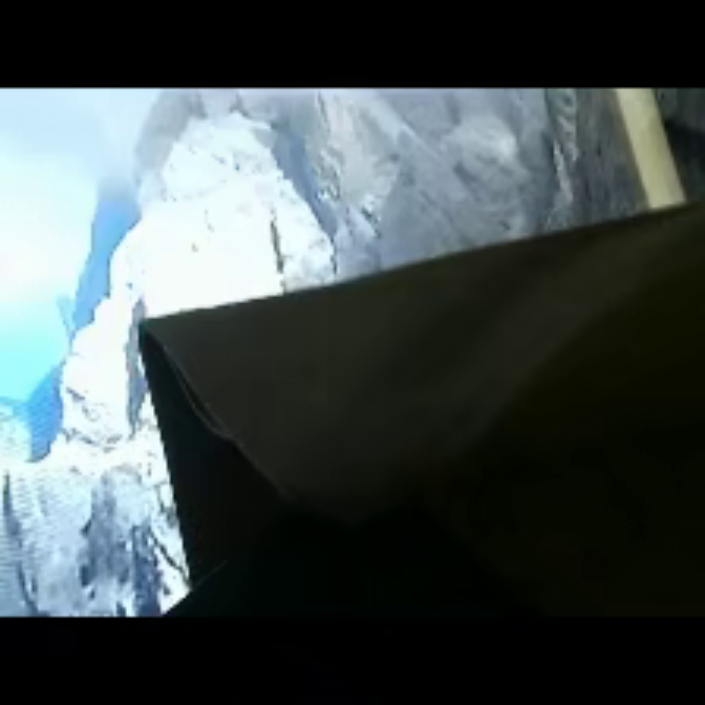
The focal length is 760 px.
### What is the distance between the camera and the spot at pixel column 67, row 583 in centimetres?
28.5cm

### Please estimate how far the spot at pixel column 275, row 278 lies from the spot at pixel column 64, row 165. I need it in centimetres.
9.9cm

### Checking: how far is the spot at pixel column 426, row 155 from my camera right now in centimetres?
35.9cm

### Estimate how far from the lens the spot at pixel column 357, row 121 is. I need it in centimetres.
35.3cm

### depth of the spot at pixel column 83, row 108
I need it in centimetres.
32.0cm

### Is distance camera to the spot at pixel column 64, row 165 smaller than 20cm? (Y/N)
N

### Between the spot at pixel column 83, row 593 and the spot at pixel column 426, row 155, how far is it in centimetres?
24.4cm

